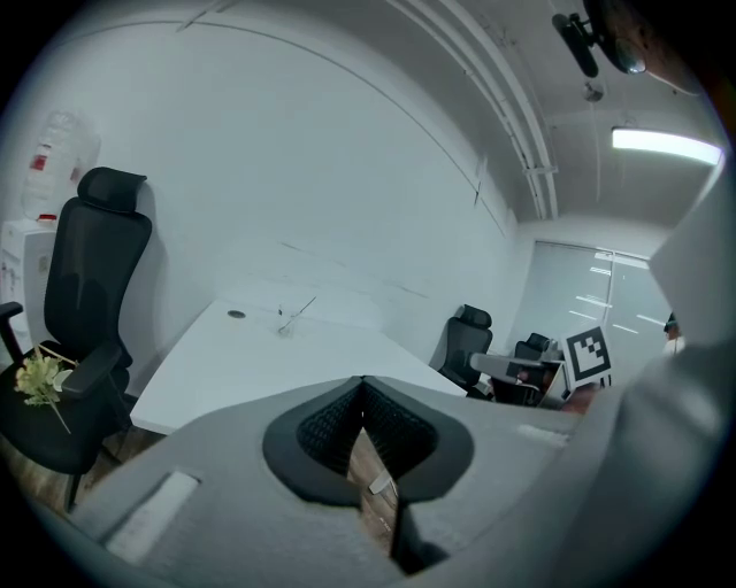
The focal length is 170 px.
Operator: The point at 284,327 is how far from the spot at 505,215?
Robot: Roughly 2.63 m.
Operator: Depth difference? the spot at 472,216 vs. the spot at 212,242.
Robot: That's about 0.81 m.
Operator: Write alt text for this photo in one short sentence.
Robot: Fisheye gripper view of a white table and black office chairs in a white-walled room.
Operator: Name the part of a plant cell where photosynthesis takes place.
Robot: The chloroplast
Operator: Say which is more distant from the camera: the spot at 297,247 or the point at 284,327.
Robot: the spot at 297,247
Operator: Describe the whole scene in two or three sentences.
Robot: A fisheye view shows a room with white walls, a white table and several black office chairs, one of which has a bunch of pale yellow flowers on its seat. A water dispenser with a large clear bottle stands at the left, and glass panels reflect ceiling lights at the far right. A grey gripper with dark textured fingers fills the bottom of the view.
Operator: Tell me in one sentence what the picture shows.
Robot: The picture shows an office-like room seen from a gripper's camera, with a white table by the wall, black mesh chairs, a water dispenser and a black-and-white square marker on the right.
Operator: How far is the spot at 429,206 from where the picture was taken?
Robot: 1.08 m, roughly.
